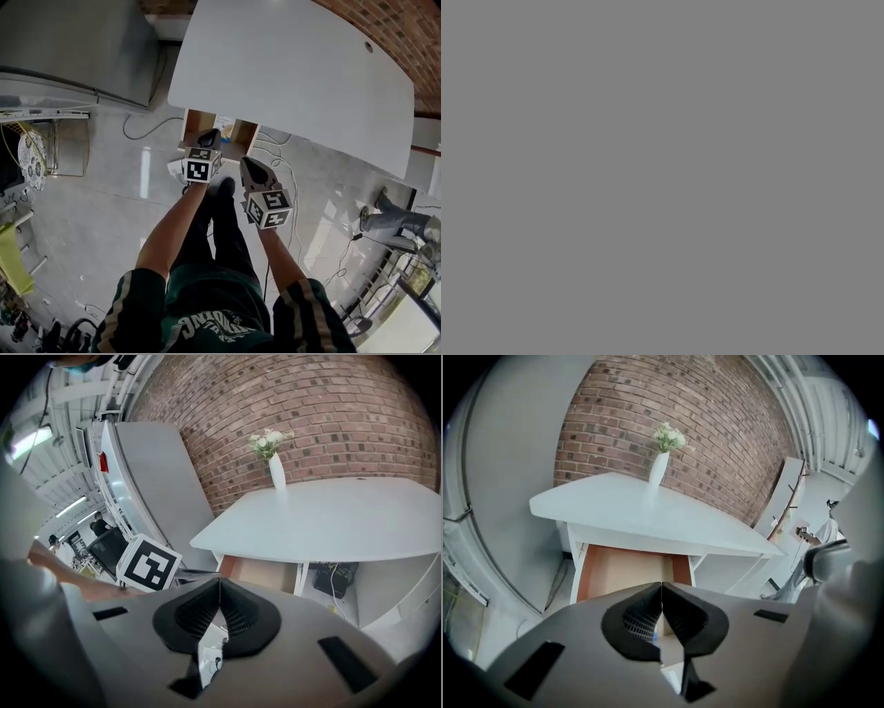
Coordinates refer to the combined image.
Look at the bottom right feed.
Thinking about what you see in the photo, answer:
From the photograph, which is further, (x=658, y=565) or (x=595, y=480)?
(x=658, y=565)

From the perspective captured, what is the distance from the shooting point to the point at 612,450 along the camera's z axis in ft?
1.517

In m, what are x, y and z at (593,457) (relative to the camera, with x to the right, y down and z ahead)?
(-0.388, -0.418, 0.448)

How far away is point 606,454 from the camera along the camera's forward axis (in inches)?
18.28

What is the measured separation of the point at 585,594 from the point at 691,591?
0.885 feet

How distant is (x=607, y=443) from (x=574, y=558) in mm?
611

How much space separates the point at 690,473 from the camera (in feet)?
2.148

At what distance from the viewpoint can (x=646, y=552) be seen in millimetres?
350

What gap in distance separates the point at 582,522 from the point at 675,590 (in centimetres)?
10.8

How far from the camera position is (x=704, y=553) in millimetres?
263

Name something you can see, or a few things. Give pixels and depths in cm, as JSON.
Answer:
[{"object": "drawer", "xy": [626, 572], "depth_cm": 29.6}]

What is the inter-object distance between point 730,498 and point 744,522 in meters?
0.549

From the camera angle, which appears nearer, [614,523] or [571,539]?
[614,523]

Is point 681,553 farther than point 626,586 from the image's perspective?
No

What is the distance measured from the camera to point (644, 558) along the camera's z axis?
0.342 m

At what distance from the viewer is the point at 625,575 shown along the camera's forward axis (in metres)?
0.291

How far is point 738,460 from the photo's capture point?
66.5cm

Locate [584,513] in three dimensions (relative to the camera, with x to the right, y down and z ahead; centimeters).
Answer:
(-7.8, -1.8, 9.1)
